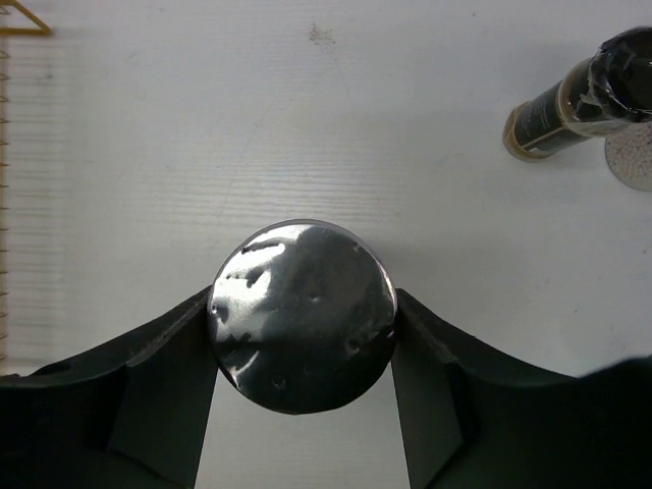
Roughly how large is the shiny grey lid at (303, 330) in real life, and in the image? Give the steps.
True span: about 5.6 cm
Opposite edges: (299, 221), (306, 412)
Span in the image = sqrt((306 - 299)^2 + (412 - 221)^2) = 191 px
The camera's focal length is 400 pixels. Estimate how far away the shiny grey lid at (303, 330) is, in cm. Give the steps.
Depth = focal length * true span / span in the image = 400 * 5.6 / 191 = 11.7 cm
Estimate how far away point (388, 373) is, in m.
0.28
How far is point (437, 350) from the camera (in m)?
0.09
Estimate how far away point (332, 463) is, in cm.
28.5
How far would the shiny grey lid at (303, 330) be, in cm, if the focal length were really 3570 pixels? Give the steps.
Depth = focal length * true span / span in the image = 3570 * 5.6 / 191 = 104.7 cm
